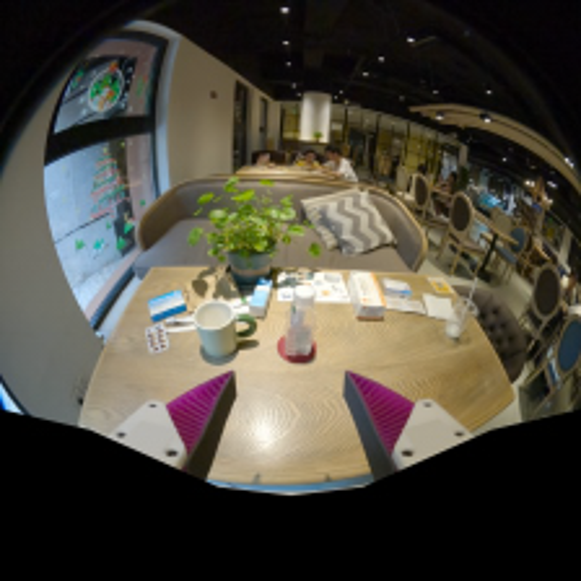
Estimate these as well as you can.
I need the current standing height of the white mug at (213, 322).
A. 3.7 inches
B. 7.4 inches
A
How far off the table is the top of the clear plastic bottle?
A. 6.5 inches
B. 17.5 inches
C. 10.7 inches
A
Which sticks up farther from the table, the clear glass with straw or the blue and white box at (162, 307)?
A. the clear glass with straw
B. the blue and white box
A
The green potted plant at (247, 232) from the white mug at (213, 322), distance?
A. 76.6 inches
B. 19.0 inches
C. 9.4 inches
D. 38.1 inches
C
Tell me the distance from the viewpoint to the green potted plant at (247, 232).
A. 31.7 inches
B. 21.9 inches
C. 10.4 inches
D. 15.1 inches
B
